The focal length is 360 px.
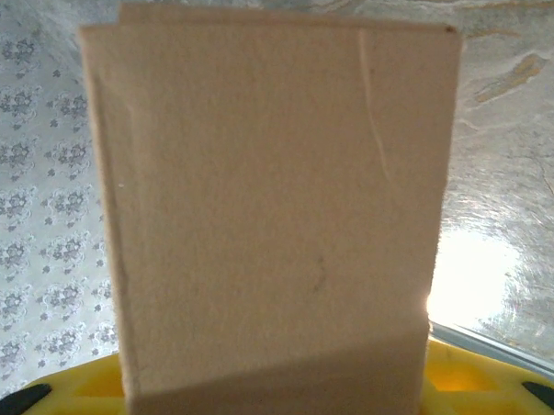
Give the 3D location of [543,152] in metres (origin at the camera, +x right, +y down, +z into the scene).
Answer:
(0.088, -0.018, 0.116)

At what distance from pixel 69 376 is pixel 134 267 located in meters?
0.036

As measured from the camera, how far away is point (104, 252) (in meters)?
0.683

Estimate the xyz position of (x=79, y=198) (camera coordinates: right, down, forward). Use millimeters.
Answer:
(-362, -16, 658)

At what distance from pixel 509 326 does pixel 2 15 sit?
2.631 feet

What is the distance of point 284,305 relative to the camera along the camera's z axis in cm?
5.2

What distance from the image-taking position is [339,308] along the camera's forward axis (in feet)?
0.174

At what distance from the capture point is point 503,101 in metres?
0.112

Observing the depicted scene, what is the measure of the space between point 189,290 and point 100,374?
0.119ft

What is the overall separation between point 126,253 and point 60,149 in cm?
70.4

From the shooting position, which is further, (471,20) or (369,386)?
(471,20)

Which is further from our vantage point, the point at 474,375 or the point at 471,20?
the point at 471,20

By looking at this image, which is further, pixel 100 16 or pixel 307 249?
pixel 100 16

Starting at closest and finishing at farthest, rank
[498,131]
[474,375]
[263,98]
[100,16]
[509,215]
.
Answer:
1. [263,98]
2. [474,375]
3. [498,131]
4. [509,215]
5. [100,16]

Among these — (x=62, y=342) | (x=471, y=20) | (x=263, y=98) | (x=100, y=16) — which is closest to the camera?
(x=263, y=98)

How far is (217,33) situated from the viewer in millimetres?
44

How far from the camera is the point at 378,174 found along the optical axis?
0.051m

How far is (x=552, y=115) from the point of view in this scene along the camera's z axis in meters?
0.105

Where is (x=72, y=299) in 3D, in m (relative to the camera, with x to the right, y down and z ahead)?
(-0.379, 0.171, 0.663)

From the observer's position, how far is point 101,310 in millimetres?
686

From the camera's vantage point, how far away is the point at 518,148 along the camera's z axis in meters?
0.121

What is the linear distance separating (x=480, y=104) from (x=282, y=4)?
0.087 meters
